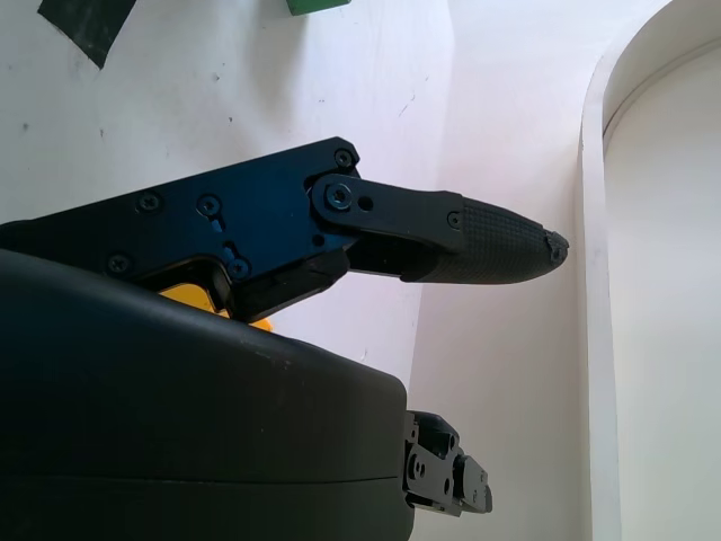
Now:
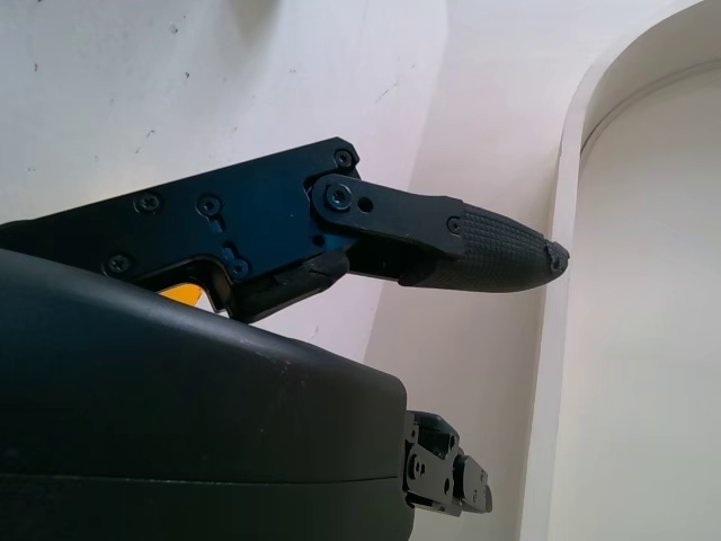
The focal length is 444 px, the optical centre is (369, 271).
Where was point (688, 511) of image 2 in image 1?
out of view
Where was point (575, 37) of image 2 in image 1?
[581, 29]
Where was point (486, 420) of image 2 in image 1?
[537, 422]
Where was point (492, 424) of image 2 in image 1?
[544, 425]
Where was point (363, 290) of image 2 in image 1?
[403, 303]
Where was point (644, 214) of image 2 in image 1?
[675, 197]
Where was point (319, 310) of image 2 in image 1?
[365, 328]
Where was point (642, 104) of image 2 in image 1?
[659, 86]
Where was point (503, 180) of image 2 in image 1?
[525, 179]
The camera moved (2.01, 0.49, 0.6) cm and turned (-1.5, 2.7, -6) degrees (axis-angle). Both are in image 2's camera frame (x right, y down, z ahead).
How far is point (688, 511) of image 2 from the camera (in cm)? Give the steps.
Match in image 1: out of view, so can't triangulate
Depth ≈ 62.4 cm
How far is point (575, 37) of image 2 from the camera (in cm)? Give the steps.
Match in image 1: (581, 29)
Lens distortion: small
Without the rotation = (581, 29) rotated by (1.5, -2.7, 6) degrees = (583, 42)
Parallax in x = 583 - 575 = 8 px, too small to triangulate
Depth ≈ 91.7 cm
